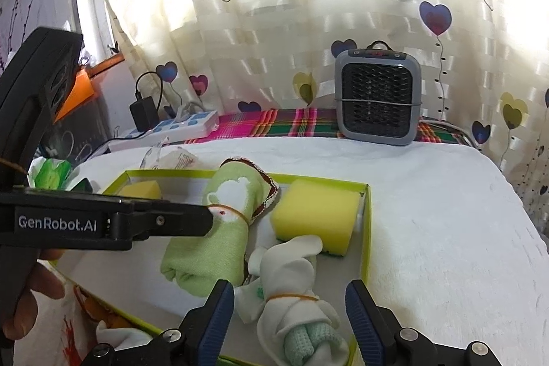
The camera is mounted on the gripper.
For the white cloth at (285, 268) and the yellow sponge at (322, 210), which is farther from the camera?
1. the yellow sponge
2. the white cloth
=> 1
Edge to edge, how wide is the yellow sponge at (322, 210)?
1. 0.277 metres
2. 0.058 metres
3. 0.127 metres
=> 2
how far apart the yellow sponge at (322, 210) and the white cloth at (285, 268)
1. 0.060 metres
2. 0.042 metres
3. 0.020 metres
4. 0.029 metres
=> 1
